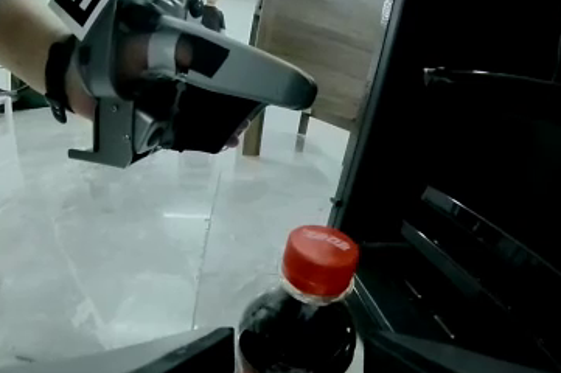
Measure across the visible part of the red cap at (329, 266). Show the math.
True size ~ 3.0 cm
Opposite edges: (284, 255), (354, 273)
Apparent size = sqrt((354 - 284)**2 + (273 - 255)**2) = 72 px
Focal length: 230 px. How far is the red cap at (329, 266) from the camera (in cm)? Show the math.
Depth = focal length * true size / apparent size = 230 * 3.0 / 72 = 9.6 cm
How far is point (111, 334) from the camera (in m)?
0.178
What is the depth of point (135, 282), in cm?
24.5
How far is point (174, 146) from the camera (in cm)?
17.8
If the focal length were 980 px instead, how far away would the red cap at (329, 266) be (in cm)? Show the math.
Depth = focal length * true size / apparent size = 980 * 3.0 / 72 = 40.8 cm
